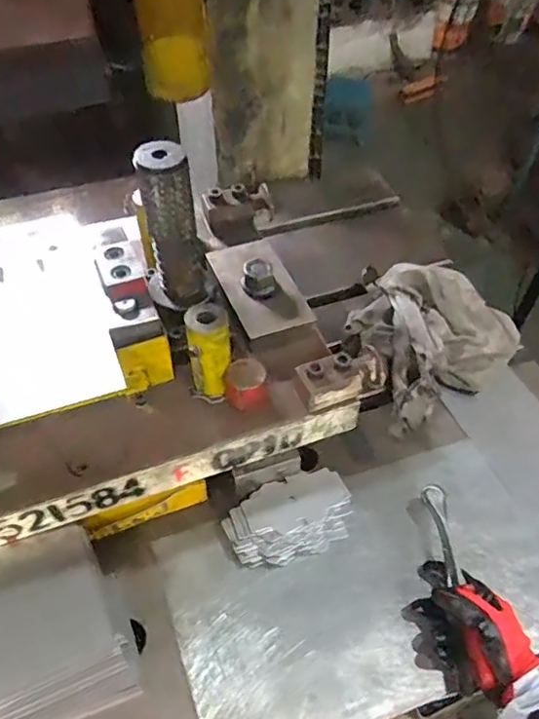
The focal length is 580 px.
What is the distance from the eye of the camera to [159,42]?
1.214 ft

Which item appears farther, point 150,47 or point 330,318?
point 330,318

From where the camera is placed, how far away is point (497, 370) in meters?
0.805

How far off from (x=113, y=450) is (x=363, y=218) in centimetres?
65.0

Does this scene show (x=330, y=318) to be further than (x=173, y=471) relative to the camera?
Yes

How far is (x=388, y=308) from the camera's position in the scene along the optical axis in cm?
83.8

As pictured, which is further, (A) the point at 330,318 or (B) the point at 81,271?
(A) the point at 330,318

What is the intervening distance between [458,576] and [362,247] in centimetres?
63.2

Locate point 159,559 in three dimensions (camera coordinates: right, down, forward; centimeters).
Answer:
(-12.3, 22.4, 62.9)

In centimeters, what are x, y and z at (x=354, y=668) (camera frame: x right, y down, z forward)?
(8.5, 31.3, 55.1)

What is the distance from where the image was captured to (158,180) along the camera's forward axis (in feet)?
1.766

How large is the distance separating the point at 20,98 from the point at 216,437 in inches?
62.99

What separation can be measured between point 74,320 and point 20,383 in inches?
3.28

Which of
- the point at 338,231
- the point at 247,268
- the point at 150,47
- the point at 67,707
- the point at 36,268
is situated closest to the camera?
the point at 150,47

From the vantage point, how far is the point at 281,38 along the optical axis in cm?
94.6

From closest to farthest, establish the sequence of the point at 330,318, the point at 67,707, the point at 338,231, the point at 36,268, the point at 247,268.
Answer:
the point at 67,707 < the point at 36,268 < the point at 247,268 < the point at 330,318 < the point at 338,231

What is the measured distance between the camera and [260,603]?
1.953 ft

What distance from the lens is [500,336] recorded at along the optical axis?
81.7cm

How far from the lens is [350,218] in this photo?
40.87 inches

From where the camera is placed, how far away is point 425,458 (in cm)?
69.7

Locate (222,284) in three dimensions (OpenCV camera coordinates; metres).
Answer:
(-0.054, -0.083, 0.701)

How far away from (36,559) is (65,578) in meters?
0.035

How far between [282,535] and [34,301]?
1.116ft
